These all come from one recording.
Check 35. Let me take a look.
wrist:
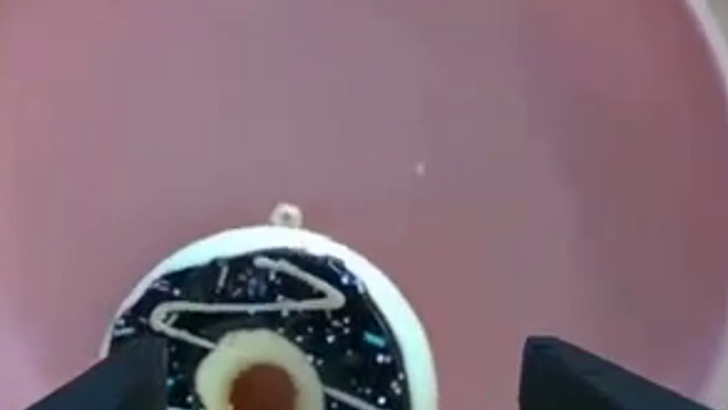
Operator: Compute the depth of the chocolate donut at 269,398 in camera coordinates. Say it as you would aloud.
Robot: One hundred ninety-one millimetres
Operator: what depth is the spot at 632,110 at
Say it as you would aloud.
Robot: Two hundred one millimetres
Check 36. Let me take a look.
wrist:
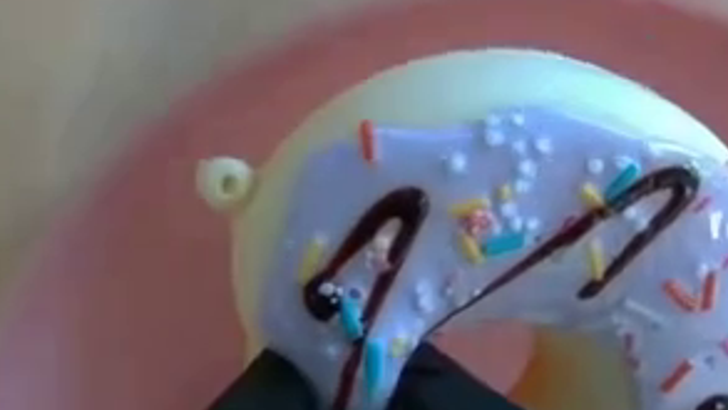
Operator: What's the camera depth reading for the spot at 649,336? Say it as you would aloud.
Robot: One hundred one millimetres
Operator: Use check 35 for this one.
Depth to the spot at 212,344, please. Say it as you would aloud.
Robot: One hundred eighty-nine millimetres
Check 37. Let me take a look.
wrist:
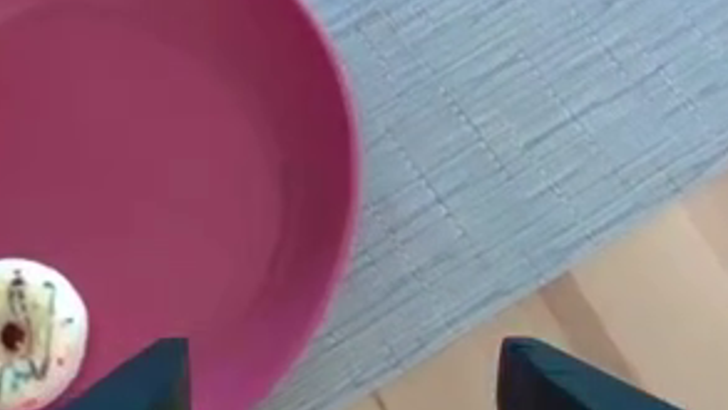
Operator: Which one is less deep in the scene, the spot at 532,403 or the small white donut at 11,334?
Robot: The spot at 532,403
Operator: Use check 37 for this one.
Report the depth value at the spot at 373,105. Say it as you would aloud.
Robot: Two hundred eighty-nine millimetres
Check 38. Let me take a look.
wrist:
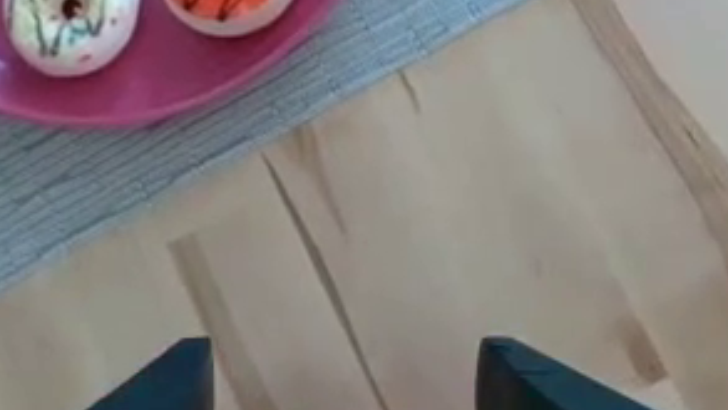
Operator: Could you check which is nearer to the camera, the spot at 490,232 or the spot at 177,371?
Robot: The spot at 177,371
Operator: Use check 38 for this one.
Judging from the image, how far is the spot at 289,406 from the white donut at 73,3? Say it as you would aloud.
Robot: One hundred sixty-one millimetres
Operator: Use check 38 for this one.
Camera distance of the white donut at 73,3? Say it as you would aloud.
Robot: Two hundred eighty-two millimetres
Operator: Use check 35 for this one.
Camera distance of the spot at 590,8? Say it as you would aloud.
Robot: Two hundred four millimetres
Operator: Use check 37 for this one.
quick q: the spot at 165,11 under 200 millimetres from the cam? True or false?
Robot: False
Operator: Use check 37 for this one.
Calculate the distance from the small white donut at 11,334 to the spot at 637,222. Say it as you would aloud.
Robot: Two hundred nine millimetres
